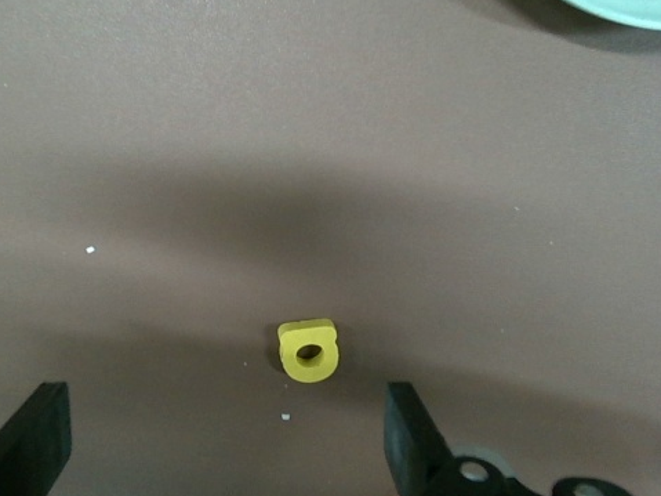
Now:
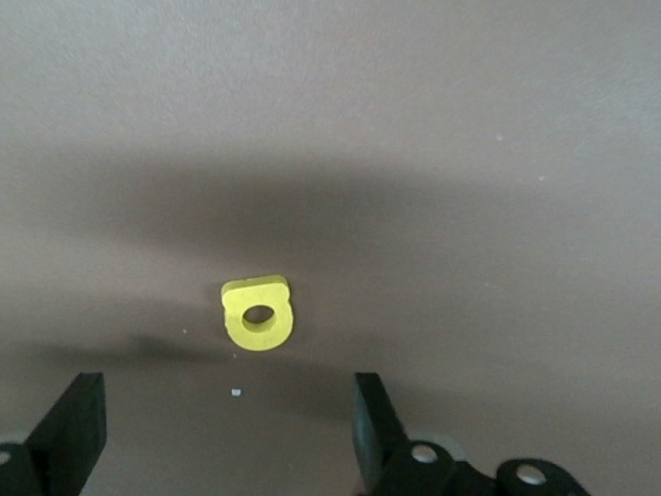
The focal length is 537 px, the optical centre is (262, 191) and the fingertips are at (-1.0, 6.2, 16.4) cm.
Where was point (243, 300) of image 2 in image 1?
[297, 340]
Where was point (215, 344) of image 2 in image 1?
[271, 376]
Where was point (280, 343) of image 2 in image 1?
[328, 376]
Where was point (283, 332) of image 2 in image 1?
[330, 366]
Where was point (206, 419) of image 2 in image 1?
[259, 439]
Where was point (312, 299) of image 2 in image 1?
[355, 339]
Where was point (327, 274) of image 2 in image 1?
[364, 313]
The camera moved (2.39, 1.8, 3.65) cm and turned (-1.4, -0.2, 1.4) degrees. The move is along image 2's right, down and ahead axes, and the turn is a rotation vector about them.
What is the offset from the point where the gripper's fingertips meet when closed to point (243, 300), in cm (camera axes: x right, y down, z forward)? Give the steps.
Match in image 1: (297, 340)
Lens distortion: small
Without the rotation = (297, 340) rotated by (1.4, 0.2, -1.4) degrees = (302, 325)
Disparity in x = 302 - 243 = 59 px
Pixels from centre = 302 - 262 = 40 px
Depth = (focal length · move right - pixels from centre · move ahead) / disparity = (537 · 2.39 - 40 · 3.65) / 59 = (1283.43 - 146) / 59 = 1137.43 / 59 = 19.3 cm
Right of the camera = (x - centre x) · depth / focal length = (243 - 262) · 19.3 / 537 = -0.7 cm
Down from the camera = (y - centre y) · depth / focal length = (300 - 191) · 19.3 / 537 = 3.9 cm
From the fingertips = (right, down, depth) - fingertips = (-0.7, 3.9, 19.3) - (-1.0, 6.2, 16.4) = (0.3, -2.3, 2.9) cm
Would the fingertips close on that exact spot? no
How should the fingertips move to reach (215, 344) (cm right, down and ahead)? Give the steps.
Match in image 1: (271, 376)
Lens distortion: small
Without the rotation = (271, 376) rotated by (1.4, 0.2, -1.4) degrees = (277, 361)
Disparity in x = 277 - 215 = 62 px
Pixels from centre = 277 - 262 = 15 px
Depth = (focal length · move right - pixels from centre · move ahead) / disparity = (537 · 2.39 - 15 · 3.65) / 62 = (1283.43 - 54.75) / 62 = 1228.68 / 62 = 19.8 cm
Right of the camera = (x - centre x) · depth / focal length = (215 - 262) · 19.8 / 537 = -1.7 cm
Down from the camera = (y - centre y) · depth / focal length = (344 - 191) · 19.8 / 537 = 5.6 cm
From the fingertips = (right, down, depth) - fingertips = (-1.7, 5.6, 19.8) - (-1.0, 6.2, 16.4) = (-0.7, -0.6, 3.4) cm
Would the fingertips close on that exact spot? no
